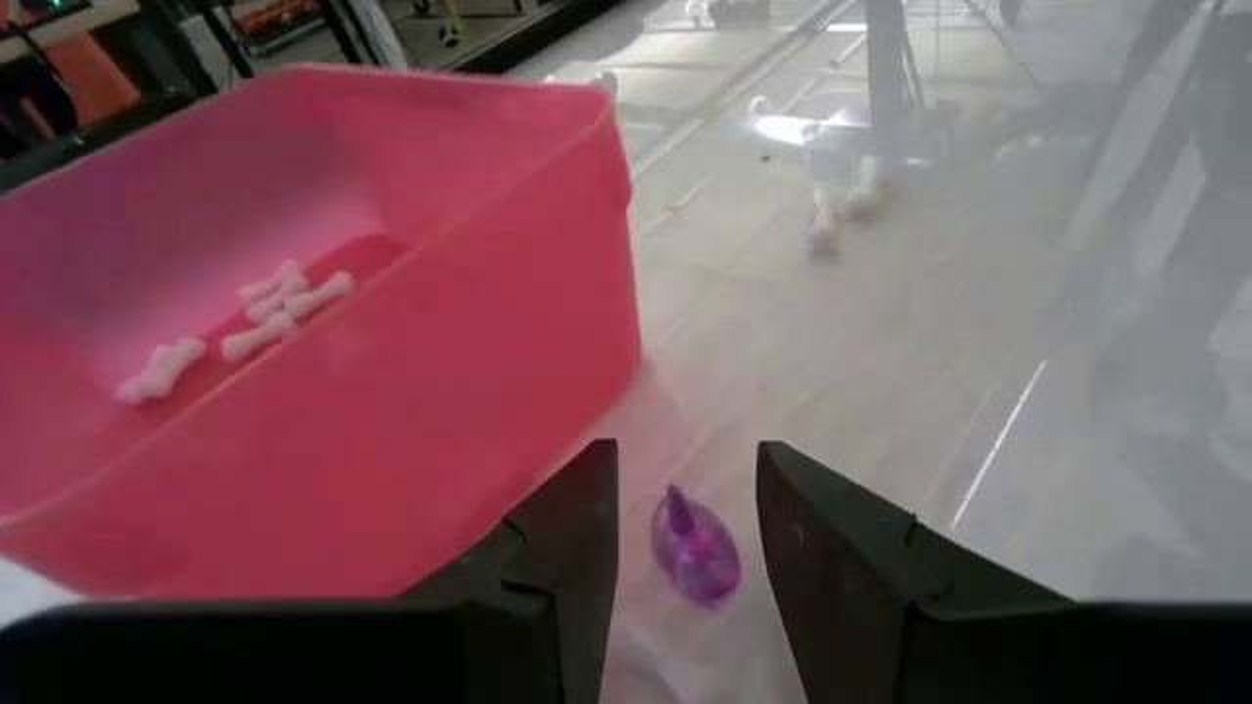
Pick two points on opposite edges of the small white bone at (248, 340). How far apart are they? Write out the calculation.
True span ≈ 2.5 cm
Edge pixels: (221, 354), (291, 319)
Apparent span = √((291 - 221)² + (354 - 319)²) = 78 px
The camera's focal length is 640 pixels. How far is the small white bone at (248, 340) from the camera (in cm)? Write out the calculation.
Distance = focal length · true span / apparent span = 640 · 2.5 / 78 = 20.5 cm
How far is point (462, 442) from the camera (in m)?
0.125
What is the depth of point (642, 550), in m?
0.129
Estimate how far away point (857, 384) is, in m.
0.146
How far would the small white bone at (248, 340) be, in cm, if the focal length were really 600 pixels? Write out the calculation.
Distance = focal length · true span / apparent span = 600 · 2.5 / 78 = 19.2 cm
